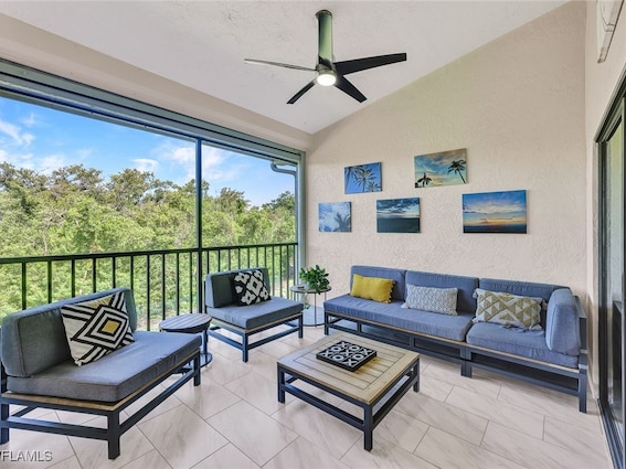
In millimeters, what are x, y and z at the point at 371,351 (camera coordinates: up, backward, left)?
(-907, -2284, -461)

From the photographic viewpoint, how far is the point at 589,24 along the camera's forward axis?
7.93 feet

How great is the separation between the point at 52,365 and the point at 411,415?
2.46m

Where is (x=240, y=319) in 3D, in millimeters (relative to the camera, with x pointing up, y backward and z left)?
(-865, -3078, 731)

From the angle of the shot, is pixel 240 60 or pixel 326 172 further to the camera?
pixel 326 172

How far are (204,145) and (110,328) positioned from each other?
2.40 m

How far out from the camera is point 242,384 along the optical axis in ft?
8.57

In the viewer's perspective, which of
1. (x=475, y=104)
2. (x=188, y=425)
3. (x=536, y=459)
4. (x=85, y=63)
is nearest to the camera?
(x=536, y=459)

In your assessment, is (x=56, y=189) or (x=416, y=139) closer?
(x=56, y=189)

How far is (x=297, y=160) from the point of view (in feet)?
16.0

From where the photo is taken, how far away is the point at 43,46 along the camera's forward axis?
2.48 meters

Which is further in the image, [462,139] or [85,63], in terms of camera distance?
[462,139]

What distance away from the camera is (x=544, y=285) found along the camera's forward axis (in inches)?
110

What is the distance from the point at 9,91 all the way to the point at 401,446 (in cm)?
395

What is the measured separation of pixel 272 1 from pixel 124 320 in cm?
283

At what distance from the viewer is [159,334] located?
258 centimetres

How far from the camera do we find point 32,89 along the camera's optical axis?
2572 mm

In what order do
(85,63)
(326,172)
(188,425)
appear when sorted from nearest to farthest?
(188,425) → (85,63) → (326,172)

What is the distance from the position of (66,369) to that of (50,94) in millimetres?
2237

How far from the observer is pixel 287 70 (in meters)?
3.29

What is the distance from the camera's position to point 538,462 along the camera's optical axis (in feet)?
5.40

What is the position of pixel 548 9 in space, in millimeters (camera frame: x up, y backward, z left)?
(2170, -2740, -2270)

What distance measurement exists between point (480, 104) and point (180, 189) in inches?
146
